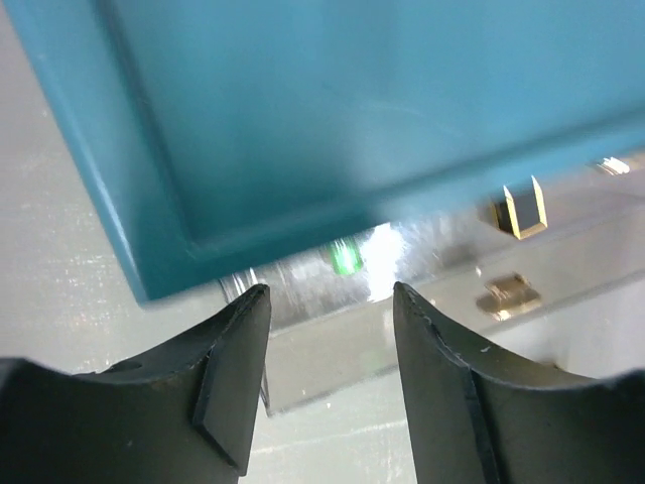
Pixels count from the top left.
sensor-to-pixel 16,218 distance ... 21.8cm
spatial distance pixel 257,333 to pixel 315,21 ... 8.9cm
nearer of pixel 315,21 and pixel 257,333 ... Pixel 315,21
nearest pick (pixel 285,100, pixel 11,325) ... Pixel 285,100
